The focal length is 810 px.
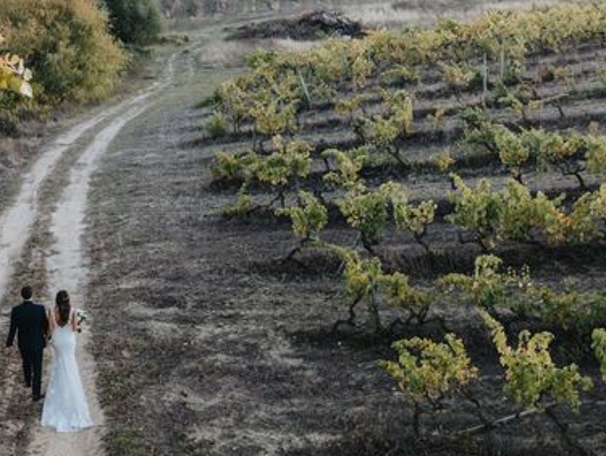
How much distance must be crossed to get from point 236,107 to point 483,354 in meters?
17.5

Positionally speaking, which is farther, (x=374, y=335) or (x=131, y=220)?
(x=131, y=220)

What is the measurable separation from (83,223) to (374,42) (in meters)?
18.9

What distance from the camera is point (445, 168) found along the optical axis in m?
21.5

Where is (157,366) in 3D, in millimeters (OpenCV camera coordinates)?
(-2411, 2286, 13380)

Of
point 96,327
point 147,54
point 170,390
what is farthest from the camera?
point 147,54

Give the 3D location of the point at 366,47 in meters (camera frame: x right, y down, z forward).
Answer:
(2.76, -7.91, 35.17)

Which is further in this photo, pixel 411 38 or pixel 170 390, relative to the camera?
pixel 411 38

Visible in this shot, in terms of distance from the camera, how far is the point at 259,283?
1645 centimetres

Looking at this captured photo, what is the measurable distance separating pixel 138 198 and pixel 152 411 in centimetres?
1156

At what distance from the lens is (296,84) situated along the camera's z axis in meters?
33.1

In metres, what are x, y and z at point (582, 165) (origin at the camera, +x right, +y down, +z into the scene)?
(6.98, -1.56, 20.21)

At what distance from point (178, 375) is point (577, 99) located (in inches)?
736

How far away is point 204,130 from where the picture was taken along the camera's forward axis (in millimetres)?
29518

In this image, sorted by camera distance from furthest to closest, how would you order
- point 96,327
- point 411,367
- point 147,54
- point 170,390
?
1. point 147,54
2. point 96,327
3. point 170,390
4. point 411,367

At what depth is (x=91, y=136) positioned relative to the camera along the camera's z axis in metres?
31.5

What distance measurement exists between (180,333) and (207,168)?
11.4m

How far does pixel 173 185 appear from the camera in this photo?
23.8m

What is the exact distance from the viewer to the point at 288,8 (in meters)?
60.3

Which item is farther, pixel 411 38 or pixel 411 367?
pixel 411 38

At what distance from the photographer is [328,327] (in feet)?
47.0

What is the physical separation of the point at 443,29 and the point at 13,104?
1940 cm

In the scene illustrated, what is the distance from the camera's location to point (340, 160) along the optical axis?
19.2m
